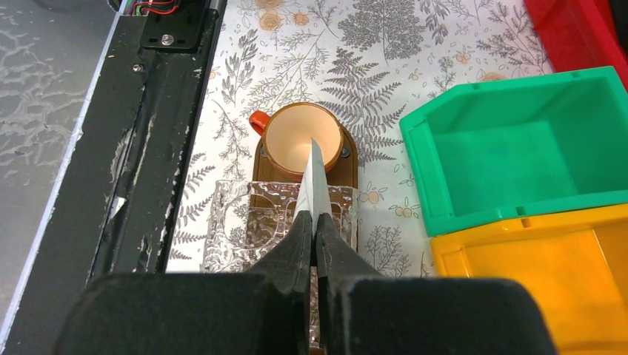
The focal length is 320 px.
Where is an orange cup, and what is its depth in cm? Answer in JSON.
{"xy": [301, 122], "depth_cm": 26.8}
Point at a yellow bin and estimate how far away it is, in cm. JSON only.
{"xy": [559, 251], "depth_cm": 30.2}
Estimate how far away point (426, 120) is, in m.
0.303
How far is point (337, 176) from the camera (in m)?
0.305
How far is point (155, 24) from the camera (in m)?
0.394
